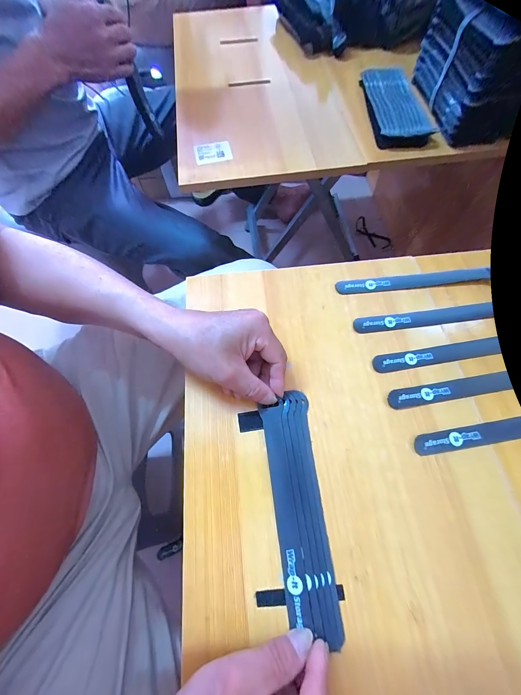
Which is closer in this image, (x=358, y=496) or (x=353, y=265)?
(x=358, y=496)

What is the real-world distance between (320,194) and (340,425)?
0.935m

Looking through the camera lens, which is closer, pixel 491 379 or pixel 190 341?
pixel 190 341

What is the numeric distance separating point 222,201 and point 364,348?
102.4 cm

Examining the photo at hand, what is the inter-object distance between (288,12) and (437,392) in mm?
756

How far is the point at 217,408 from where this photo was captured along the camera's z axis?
278 mm

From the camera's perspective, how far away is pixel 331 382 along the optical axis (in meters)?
0.293

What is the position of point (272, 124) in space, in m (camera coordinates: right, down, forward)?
(0.030, -0.575, 0.700)

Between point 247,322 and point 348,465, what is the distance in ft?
0.545

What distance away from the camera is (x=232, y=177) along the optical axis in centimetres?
42.4

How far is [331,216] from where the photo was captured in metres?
1.050

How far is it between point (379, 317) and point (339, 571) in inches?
9.89

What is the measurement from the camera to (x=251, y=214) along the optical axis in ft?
3.415

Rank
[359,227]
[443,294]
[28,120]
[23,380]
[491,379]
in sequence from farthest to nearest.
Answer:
[359,227] → [28,120] → [443,294] → [491,379] → [23,380]

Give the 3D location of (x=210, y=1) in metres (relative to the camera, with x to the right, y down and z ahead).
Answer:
(-0.161, -1.122, 0.879)

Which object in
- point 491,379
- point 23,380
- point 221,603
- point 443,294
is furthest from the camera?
point 443,294

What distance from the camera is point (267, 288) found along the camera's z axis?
0.344 meters

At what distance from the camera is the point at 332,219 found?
105.9cm

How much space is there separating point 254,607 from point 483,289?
0.412 metres

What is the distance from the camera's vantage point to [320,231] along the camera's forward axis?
3.619 ft

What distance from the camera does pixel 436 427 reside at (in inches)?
10.76

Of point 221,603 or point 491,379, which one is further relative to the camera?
point 491,379

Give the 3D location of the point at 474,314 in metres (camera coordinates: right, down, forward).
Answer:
(0.254, -0.040, 0.322)
